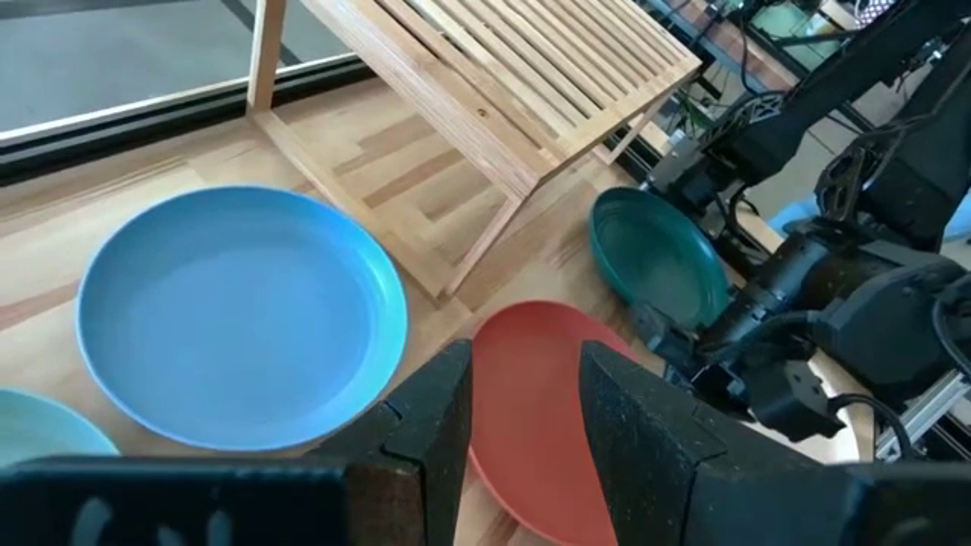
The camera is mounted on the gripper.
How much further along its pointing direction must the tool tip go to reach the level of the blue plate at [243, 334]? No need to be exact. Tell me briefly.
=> Roughly 21 centimetres.
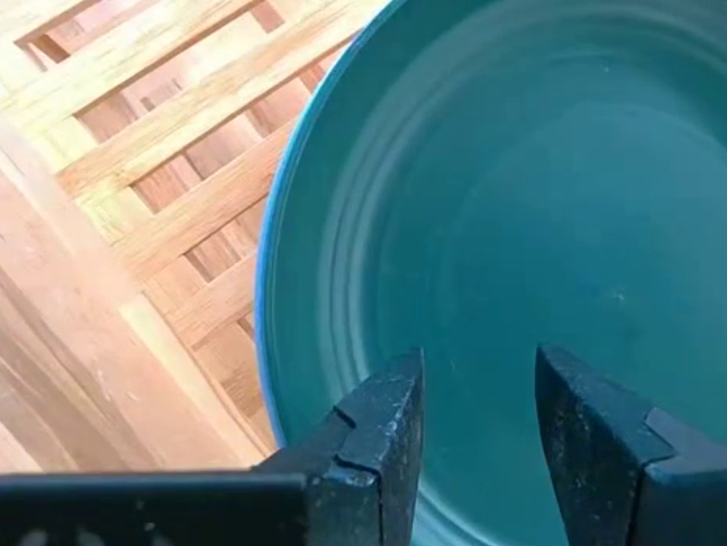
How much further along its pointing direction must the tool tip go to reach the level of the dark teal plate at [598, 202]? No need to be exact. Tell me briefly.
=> Roughly 5 centimetres.
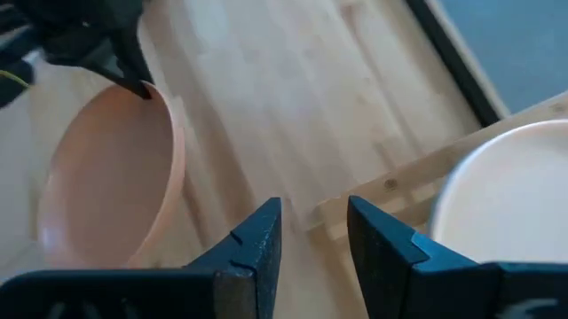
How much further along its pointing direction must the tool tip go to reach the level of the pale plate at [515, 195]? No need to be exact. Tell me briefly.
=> Roughly 8 centimetres.
